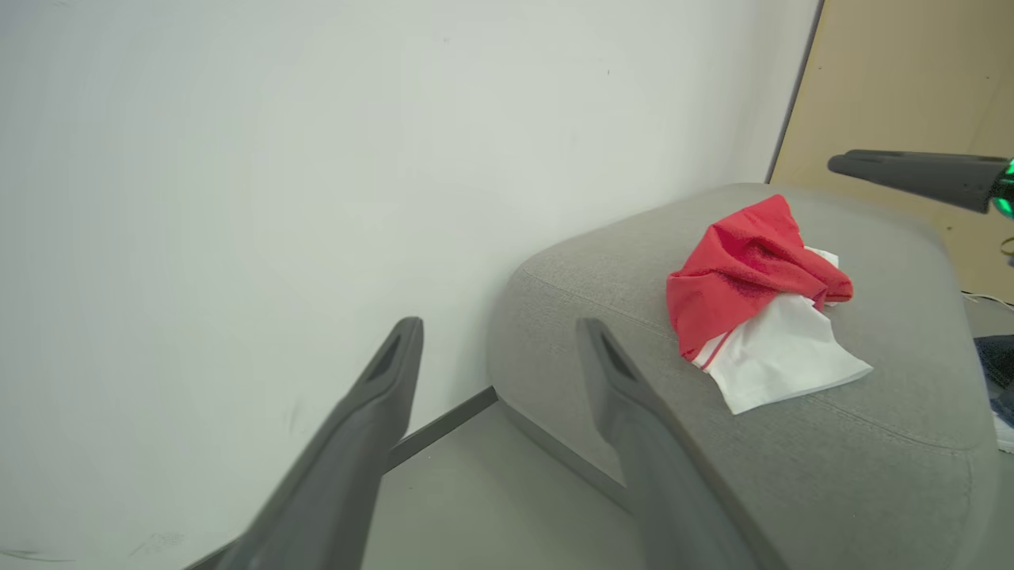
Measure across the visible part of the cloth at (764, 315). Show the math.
Physical size ≈ 18.4 cm
Edges: (732, 215), (791, 396)
Size in the image = √((791 − 732)² + (396 − 215)²) = 190 px
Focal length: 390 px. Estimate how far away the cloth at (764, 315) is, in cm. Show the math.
Depth = focal length × physical size / size in the image = 390 × 18.4 / 190 = 37.8 cm
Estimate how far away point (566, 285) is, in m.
0.510
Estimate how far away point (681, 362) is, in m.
0.403
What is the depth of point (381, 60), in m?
0.390
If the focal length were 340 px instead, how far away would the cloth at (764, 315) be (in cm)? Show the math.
Depth = focal length × physical size / size in the image = 340 × 18.4 / 190 = 32.9 cm
